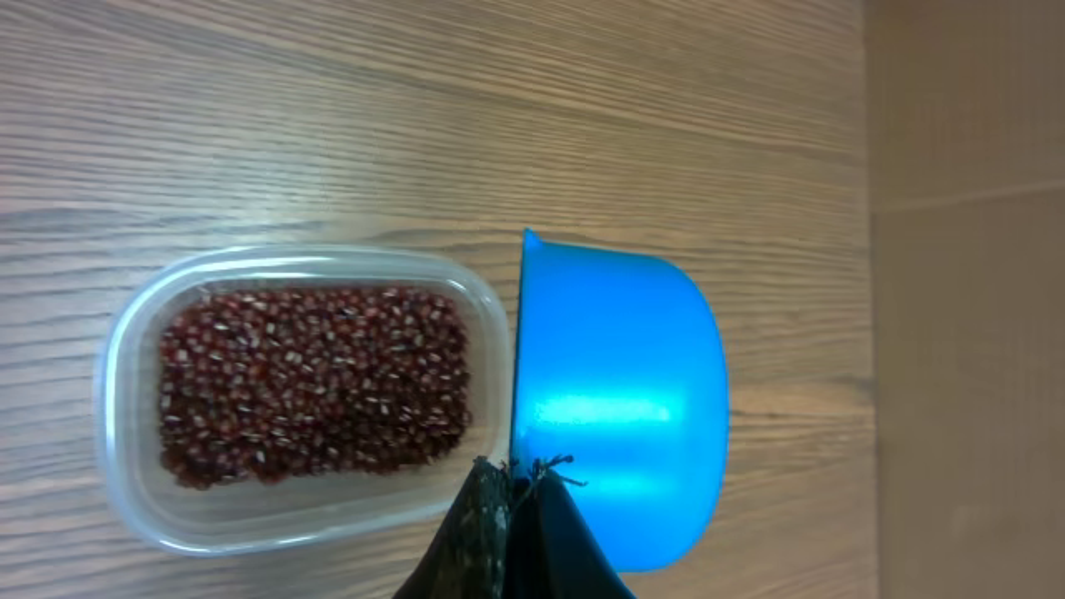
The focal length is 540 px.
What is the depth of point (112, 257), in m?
0.246
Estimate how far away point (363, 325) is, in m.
0.256
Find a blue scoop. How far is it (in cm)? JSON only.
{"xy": [623, 376], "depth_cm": 10.7}
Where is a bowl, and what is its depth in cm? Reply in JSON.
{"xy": [245, 516], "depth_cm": 26.8}
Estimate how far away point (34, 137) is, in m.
0.234
